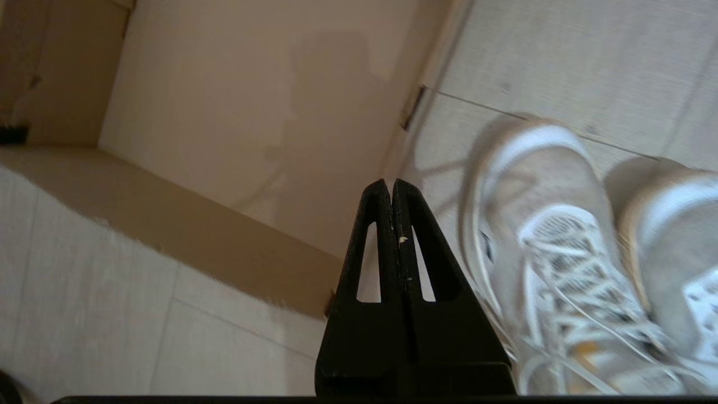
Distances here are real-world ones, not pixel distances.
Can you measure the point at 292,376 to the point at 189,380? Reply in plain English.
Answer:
Just about 12.2 cm.
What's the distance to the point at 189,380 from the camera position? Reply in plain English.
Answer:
Roughly 37.7 cm.
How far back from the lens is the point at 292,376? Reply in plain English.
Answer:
Looks like 34.4 cm.
